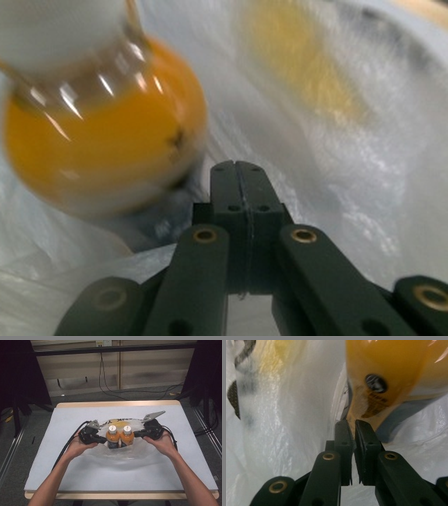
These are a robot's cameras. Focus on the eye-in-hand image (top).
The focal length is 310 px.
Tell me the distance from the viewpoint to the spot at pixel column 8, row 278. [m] I'd say 0.182 m.
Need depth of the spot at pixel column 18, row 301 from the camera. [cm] The depth is 17.5 cm.
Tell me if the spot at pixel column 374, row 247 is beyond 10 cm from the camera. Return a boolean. true
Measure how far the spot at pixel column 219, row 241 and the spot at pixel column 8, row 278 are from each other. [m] About 0.181 m apart.
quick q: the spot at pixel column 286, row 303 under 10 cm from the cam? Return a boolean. true
